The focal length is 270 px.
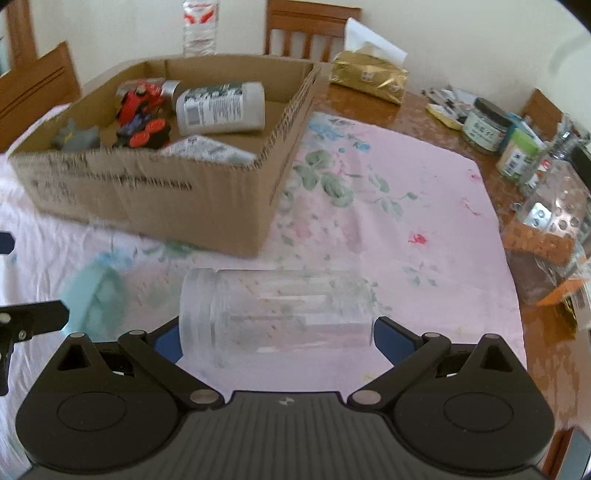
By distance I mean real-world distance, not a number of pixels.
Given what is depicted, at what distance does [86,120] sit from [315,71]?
0.270 metres

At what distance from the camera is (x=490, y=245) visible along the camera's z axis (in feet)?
0.725

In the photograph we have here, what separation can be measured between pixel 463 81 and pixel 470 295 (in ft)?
4.258

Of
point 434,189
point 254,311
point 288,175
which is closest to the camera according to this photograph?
point 254,311

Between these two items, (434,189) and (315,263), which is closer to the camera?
(315,263)

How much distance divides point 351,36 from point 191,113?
13.62 inches

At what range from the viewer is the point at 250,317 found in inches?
4.70

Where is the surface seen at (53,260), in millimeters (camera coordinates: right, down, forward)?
(-200, 6, 174)

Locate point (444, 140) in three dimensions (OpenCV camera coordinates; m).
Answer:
(0.242, -0.173, 0.344)

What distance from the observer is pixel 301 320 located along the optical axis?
123 mm

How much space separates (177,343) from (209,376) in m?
0.050

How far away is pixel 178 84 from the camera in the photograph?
25.5 centimetres

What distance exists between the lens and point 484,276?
0.199 m

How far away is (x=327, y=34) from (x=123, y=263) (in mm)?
1166

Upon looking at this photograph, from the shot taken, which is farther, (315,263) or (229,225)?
(315,263)

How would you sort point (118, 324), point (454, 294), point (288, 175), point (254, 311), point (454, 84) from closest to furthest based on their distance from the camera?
point (254, 311), point (118, 324), point (454, 294), point (288, 175), point (454, 84)

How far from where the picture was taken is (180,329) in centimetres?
10.8

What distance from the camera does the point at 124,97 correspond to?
210mm

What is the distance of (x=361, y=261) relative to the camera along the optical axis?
0.198 meters

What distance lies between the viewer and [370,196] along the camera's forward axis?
240mm

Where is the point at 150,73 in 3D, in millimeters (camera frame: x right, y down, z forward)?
(-196, -260, 299)

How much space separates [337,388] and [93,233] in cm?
22.2

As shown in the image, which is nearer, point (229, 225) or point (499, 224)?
point (229, 225)
